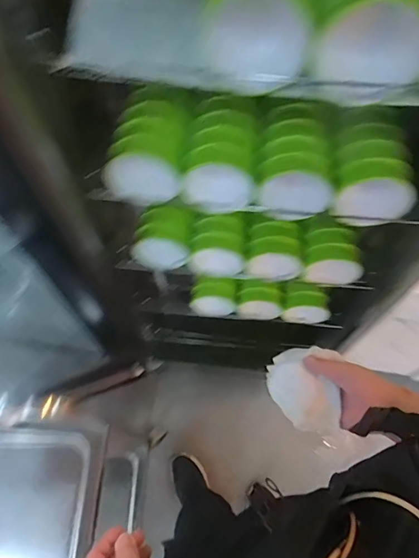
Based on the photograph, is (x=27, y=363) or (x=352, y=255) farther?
(x=27, y=363)

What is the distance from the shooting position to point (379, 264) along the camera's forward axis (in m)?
0.81

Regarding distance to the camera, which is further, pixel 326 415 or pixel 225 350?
pixel 225 350

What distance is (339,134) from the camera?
23.77 inches

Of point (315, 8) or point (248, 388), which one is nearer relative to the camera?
point (315, 8)

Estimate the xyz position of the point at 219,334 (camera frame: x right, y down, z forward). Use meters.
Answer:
(0.031, 0.176, 1.259)

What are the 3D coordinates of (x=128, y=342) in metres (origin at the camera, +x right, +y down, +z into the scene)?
(-0.247, 0.195, 1.228)

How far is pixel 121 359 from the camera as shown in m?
1.25

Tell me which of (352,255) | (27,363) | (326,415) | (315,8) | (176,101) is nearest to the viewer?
(315,8)

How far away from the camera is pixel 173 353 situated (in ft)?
4.39

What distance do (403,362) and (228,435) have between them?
2.060 ft

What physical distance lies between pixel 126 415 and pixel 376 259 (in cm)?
98.4

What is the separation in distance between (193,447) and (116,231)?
31.87 inches

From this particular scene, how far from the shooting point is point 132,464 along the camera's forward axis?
1.23 m

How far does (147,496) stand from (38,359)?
563 mm

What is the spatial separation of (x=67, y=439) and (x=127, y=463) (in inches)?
22.51

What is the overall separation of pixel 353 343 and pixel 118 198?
878 mm

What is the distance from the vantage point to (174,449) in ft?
4.54

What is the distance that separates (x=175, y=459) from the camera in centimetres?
137.3

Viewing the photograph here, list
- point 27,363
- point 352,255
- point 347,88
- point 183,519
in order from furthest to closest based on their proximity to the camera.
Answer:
point 27,363, point 183,519, point 352,255, point 347,88

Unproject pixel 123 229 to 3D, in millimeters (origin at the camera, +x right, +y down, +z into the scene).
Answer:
(-225, -130, 1053)

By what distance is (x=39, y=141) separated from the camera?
1.660 ft

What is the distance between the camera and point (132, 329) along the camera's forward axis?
1.22 metres
